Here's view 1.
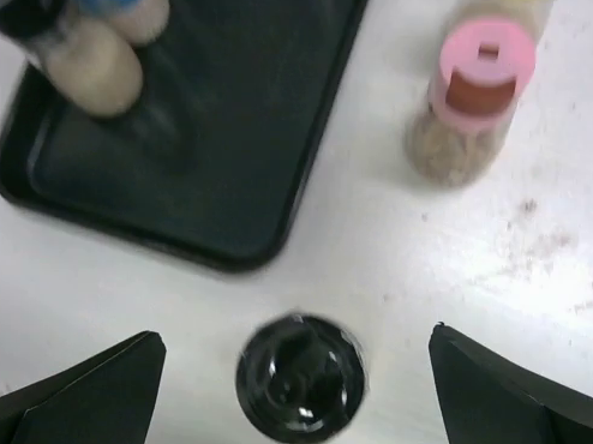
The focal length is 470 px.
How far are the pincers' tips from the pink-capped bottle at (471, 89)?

0.163 m.

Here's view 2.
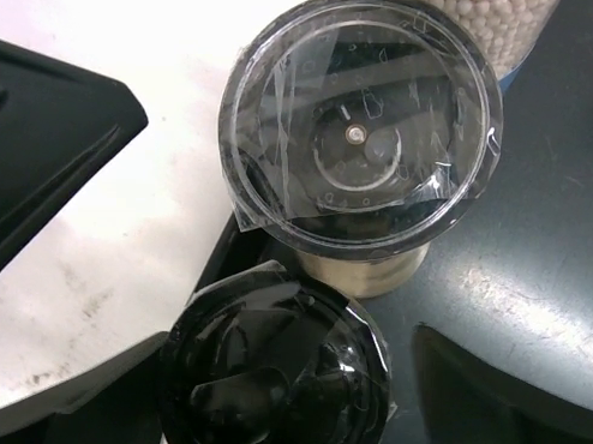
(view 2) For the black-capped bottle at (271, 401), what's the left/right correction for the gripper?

Left 0.005 m.

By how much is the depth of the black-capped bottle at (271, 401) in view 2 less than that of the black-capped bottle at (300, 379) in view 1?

0.092 m.

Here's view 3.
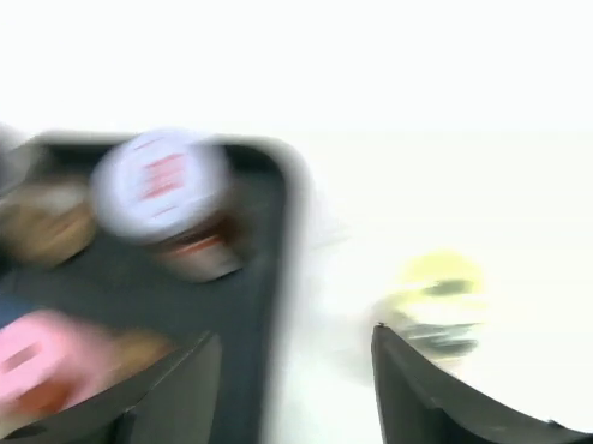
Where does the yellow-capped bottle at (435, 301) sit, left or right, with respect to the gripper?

Right.

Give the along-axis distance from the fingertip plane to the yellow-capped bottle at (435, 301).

0.040 m.

